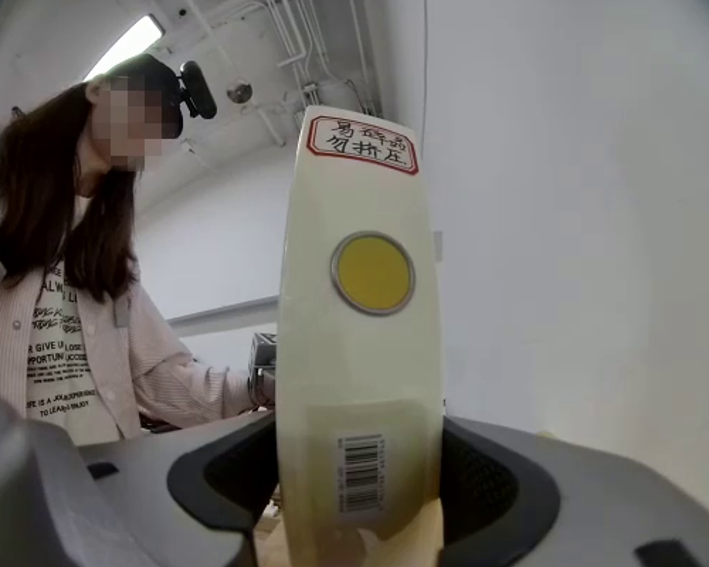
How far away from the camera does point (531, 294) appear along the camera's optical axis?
483 millimetres

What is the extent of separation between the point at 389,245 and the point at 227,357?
176.7 centimetres

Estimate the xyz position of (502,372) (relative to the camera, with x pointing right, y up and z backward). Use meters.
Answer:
(0.511, -0.297, -0.609)

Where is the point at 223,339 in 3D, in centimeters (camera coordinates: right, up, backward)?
(-102.0, -42.1, -147.0)

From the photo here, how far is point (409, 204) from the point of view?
0.100 metres

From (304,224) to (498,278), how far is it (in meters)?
0.747

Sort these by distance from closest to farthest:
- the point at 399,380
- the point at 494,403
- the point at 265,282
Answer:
the point at 399,380
the point at 494,403
the point at 265,282

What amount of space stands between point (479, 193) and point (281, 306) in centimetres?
85.2

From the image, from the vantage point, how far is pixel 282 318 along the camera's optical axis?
7.7 cm

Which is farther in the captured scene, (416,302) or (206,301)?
(206,301)

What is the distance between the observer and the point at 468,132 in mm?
664

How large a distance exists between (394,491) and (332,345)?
0.069 m

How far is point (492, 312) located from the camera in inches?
26.97

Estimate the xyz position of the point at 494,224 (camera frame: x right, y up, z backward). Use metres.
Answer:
(0.464, 0.203, -0.633)

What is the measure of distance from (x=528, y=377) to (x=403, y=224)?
68.1 centimetres

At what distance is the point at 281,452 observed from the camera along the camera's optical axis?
6.4 centimetres

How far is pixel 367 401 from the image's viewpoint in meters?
0.075

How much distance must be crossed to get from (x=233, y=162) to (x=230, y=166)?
0.174 feet

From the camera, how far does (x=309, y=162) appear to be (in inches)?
3.80

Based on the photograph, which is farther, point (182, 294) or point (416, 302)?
point (182, 294)

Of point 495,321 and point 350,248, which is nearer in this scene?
point 350,248

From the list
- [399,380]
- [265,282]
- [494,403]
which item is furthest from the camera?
[265,282]

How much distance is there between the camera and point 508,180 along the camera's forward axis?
1.701 ft
